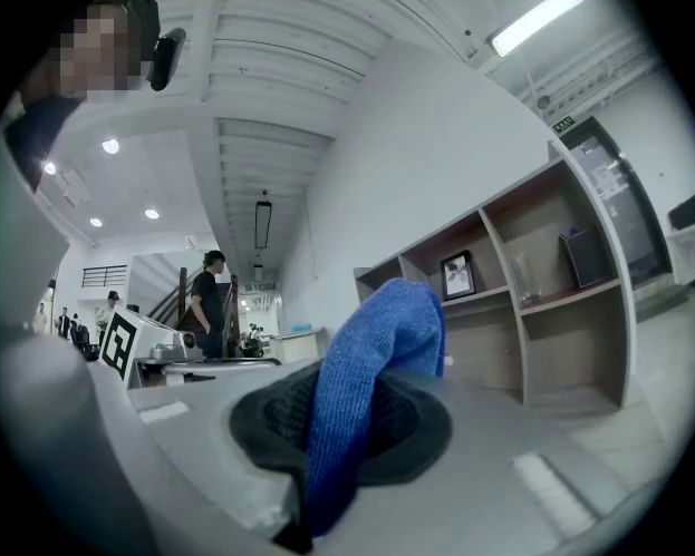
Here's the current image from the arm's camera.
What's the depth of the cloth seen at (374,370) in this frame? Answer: approx. 7.5cm
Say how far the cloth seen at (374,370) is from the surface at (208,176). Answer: approx. 230.4cm
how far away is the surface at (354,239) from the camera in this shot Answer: approx. 118.7cm
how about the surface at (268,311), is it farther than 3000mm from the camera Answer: yes
